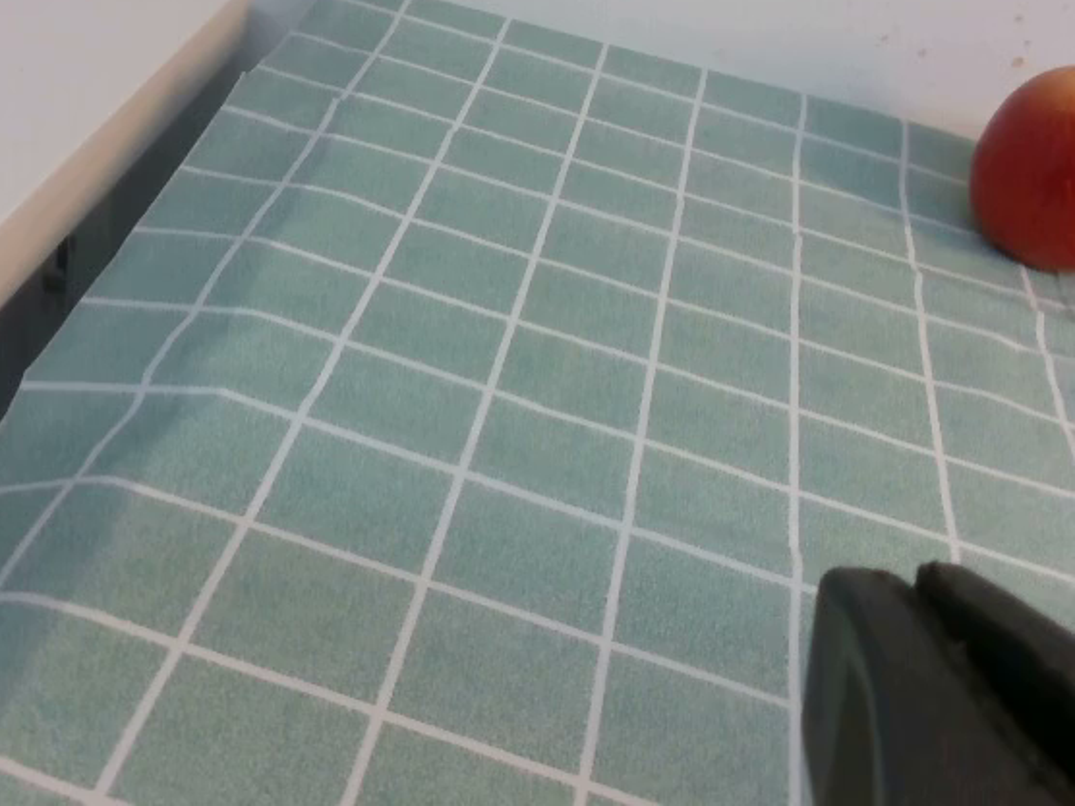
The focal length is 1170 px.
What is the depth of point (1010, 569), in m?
0.358
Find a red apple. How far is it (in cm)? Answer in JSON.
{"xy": [1025, 149], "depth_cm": 49.1}
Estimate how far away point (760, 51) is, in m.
0.583
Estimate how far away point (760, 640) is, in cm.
31.6
